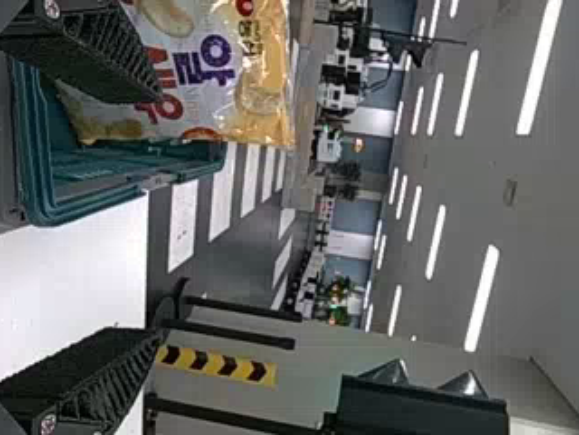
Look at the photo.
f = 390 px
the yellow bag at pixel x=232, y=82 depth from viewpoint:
37 centimeters
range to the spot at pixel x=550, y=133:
319 centimeters
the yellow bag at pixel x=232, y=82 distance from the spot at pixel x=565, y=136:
345 centimeters
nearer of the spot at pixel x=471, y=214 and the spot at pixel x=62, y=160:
The spot at pixel x=62, y=160
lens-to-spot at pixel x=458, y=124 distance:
605 centimeters
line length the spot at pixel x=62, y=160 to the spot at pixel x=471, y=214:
517 centimeters
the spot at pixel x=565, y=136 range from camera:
296 centimeters
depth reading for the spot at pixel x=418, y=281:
711 centimeters
